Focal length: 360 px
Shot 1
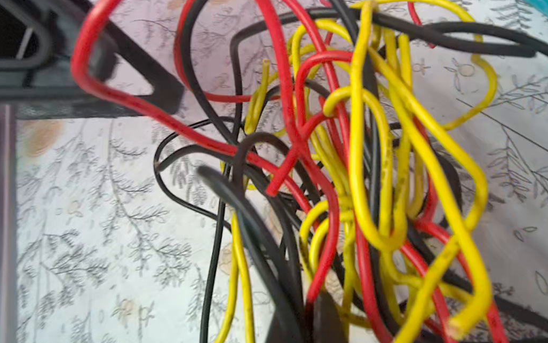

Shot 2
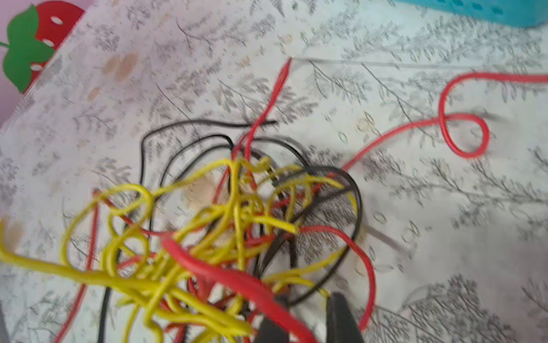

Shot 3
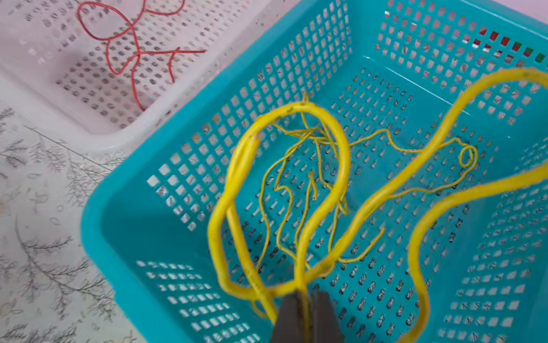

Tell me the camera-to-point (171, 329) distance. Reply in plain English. Close to 21.5 cm.
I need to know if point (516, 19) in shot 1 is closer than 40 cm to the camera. Yes
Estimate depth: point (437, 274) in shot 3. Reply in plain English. 30.6 cm, roughly.
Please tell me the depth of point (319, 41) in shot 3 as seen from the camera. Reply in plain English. Roughly 34.3 cm.
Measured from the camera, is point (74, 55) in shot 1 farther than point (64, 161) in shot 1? No
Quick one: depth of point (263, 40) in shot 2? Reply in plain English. 28.8 cm from the camera.
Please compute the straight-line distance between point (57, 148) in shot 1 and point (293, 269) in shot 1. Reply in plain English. Close to 29.3 cm.
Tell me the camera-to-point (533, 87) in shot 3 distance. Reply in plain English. 30.6 cm.
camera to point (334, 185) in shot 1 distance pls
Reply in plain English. About 11.3 cm from the camera.
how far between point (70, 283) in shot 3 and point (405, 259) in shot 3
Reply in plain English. Around 28.6 cm, point to point.
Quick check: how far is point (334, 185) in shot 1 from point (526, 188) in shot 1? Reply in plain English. It comes to 10.3 cm.
